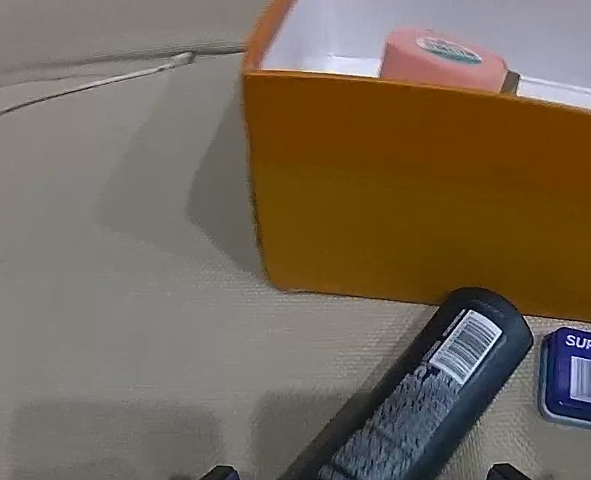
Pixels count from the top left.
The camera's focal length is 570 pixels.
Report the depth value at the dark bottle @ column 398, row 434. [mm] -> about 184mm
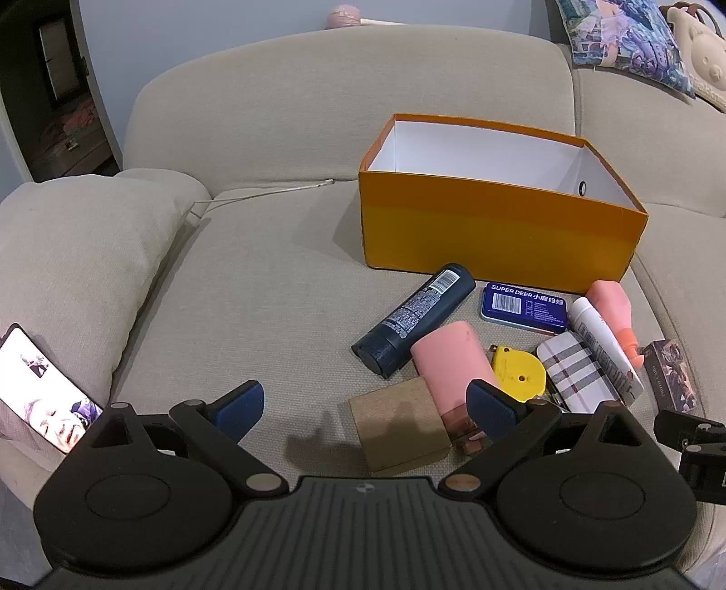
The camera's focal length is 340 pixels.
Report the depth value at the white tube @ column 603, row 344. [mm] -> about 245mm
